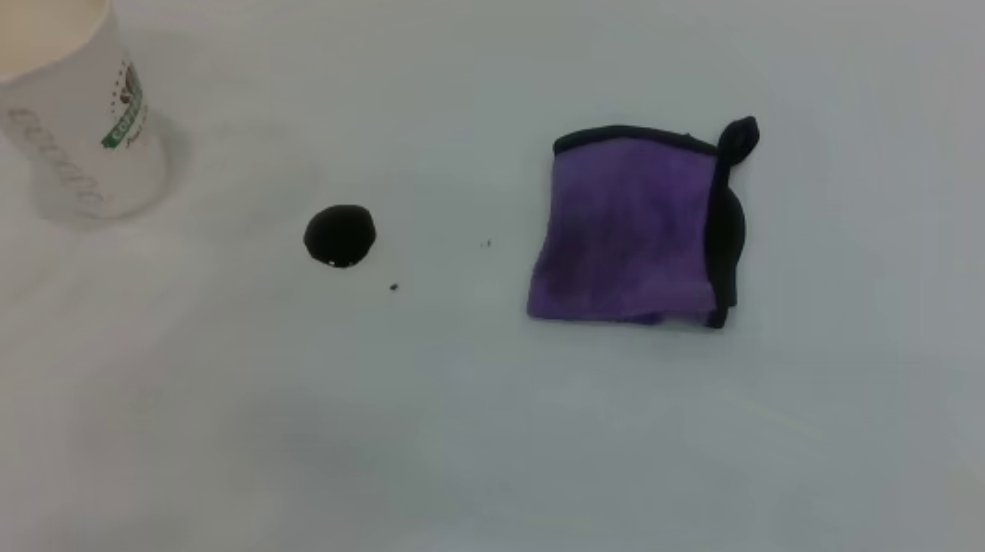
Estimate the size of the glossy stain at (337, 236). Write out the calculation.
Actual span ≈ 3.8 cm
Opposite edges: (305, 236), (376, 236)
Apparent span = 376 − 305 = 71 px
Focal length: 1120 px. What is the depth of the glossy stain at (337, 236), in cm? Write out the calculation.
Depth = focal length × actual span / apparent span = 1120 × 3.8 / 71 = 59.9 cm
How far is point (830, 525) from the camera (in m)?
0.51
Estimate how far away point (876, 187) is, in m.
0.61
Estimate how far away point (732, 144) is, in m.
0.63
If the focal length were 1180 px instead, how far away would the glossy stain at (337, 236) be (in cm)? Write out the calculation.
Depth = focal length × actual span / apparent span = 1180 × 3.8 / 71 = 63.2 cm
